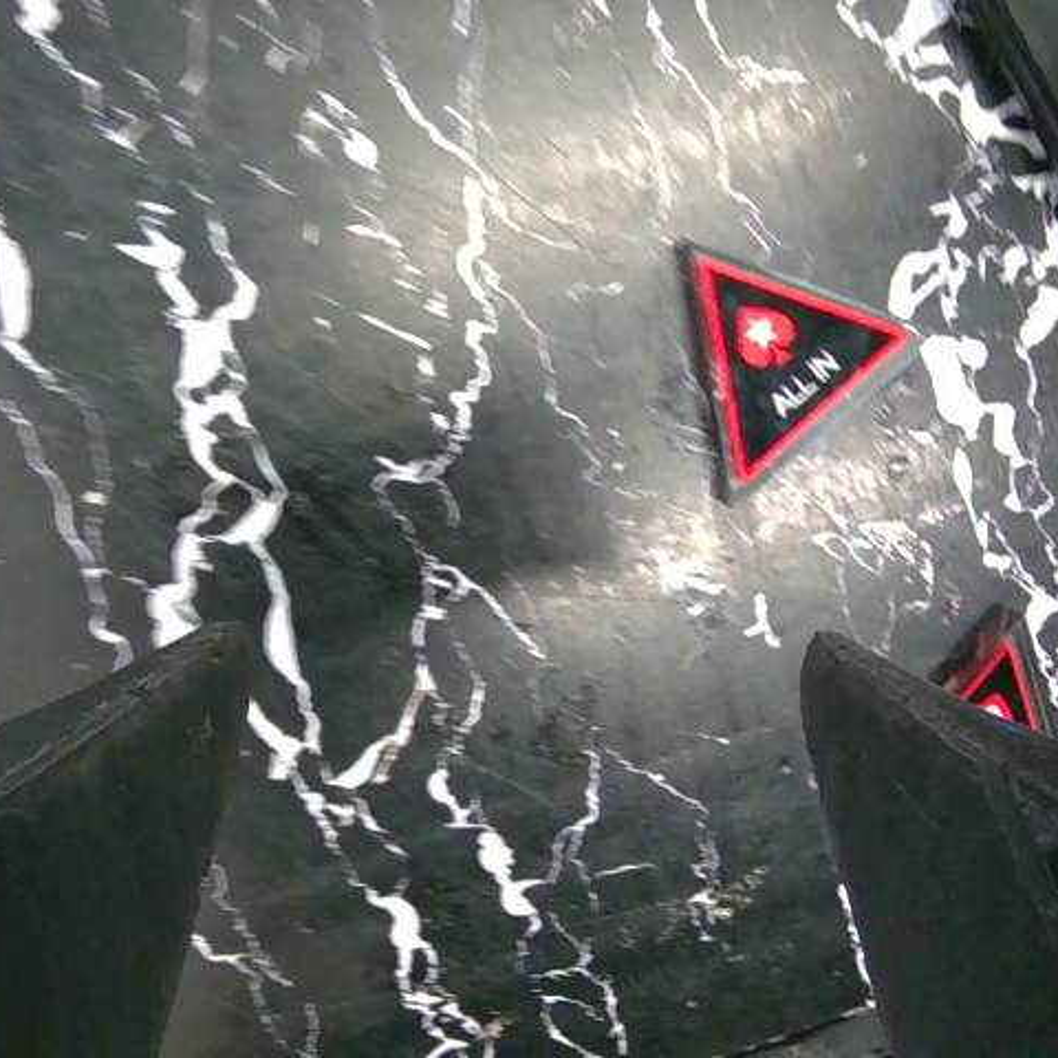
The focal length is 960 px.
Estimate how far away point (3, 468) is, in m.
0.243
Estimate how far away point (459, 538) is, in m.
0.256
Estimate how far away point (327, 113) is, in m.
0.233
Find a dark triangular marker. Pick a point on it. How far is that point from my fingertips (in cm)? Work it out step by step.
Where the fingertips would meet: pixel (520, 652), depth ≈ 14.9 cm
Dark triangular marker: pixel (803, 351), depth ≈ 24.6 cm
Ahead = object depth − fingertip depth = 24.6 − 14.9 = 9.7 cm
Right of the fingertips ≈ 7.2 cm
Down from the fingertips ≈ -6.6 cm
Total distance = √(ahead² + right² + down²) = √(9.7² + 7.2² + (-6.6)²) = 13.8 cm
